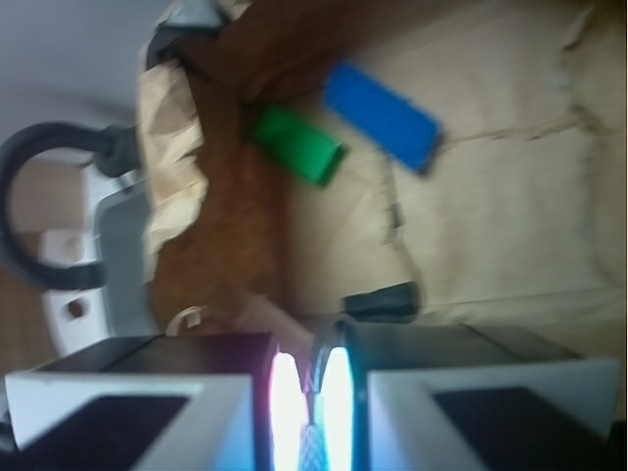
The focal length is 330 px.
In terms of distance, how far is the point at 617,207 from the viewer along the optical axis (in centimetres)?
14.5

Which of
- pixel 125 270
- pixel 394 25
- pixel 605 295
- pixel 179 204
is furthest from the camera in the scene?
pixel 125 270

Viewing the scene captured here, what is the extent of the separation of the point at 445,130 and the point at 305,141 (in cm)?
8.3

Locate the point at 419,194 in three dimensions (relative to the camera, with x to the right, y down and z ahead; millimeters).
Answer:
(71, -27, 188)

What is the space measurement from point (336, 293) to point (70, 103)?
0.879 ft

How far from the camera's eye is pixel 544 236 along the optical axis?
0.534ft

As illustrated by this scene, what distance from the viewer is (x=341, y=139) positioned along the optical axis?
0.207 meters

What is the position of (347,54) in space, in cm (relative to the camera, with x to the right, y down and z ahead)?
(3.1, -11.8, 20.2)

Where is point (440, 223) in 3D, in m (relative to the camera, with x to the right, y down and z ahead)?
(0.081, -0.010, 0.184)

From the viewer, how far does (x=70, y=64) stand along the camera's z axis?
22.0cm

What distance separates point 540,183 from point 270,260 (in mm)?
168

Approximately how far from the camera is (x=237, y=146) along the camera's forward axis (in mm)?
220

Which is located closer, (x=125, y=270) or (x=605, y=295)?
(x=605, y=295)

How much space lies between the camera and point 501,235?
17.1 cm

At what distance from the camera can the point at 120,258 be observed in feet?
1.030

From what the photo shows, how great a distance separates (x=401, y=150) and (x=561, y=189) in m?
0.085

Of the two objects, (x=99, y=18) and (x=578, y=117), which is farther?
(x=99, y=18)

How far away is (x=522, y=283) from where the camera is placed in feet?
0.550

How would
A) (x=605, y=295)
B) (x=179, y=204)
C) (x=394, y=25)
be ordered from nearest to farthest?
(x=179, y=204)
(x=605, y=295)
(x=394, y=25)

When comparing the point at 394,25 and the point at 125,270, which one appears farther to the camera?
the point at 125,270

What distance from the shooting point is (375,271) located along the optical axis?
198mm

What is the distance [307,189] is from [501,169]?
115 millimetres

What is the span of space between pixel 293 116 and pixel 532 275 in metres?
0.166
